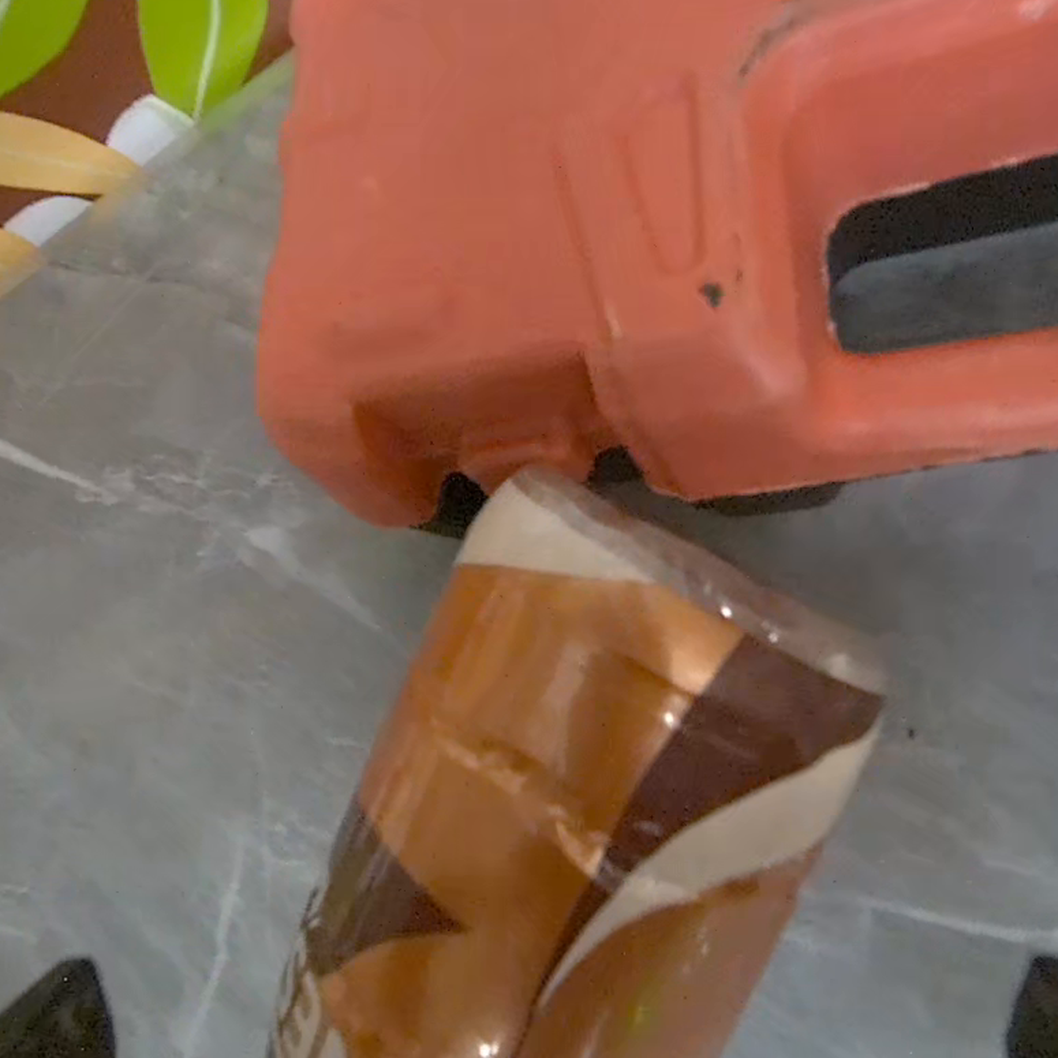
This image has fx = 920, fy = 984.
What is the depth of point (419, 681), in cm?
11.7
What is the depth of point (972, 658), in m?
0.14
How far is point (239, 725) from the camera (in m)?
0.20
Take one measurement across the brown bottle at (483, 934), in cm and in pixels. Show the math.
True span ~ 5.3 cm
Edge pixels: (329, 864), (725, 1044)
Span in the image = sqrt((725 - 329)**2 + (1044 - 864)**2) = 435 px
